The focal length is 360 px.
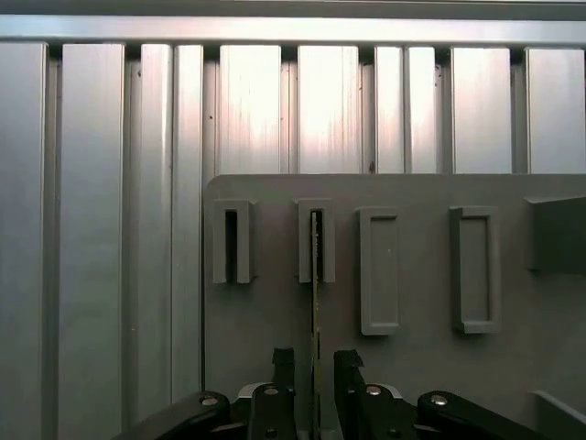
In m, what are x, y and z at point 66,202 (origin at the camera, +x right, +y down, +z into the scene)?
(-0.113, -0.012, 0.181)

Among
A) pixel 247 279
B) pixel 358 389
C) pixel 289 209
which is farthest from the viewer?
pixel 289 209

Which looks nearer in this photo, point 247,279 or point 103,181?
point 247,279

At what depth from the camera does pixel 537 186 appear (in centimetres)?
17.9

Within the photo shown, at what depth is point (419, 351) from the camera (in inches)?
6.90

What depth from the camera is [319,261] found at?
159 mm

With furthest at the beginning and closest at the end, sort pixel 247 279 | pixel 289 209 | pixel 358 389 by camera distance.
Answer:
pixel 289 209, pixel 247 279, pixel 358 389

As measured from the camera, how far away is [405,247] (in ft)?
0.57

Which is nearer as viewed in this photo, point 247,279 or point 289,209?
point 247,279

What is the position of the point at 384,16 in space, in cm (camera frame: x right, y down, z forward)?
(4.8, -10.8, 18.7)

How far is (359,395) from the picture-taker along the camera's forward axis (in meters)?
0.11

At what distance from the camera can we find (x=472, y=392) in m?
0.17

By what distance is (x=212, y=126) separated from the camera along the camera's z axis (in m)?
0.19

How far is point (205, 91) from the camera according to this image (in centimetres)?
18.8

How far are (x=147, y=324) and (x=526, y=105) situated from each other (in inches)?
8.86

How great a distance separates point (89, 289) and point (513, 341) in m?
0.21

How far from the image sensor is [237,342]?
17.5cm

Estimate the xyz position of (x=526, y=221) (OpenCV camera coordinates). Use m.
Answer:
(0.116, -0.002, 0.178)

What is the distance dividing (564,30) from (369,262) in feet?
0.53

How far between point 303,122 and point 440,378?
0.14 metres

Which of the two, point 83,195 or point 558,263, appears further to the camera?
point 83,195

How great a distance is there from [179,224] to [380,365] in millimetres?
120

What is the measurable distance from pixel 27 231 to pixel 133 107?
0.08 metres
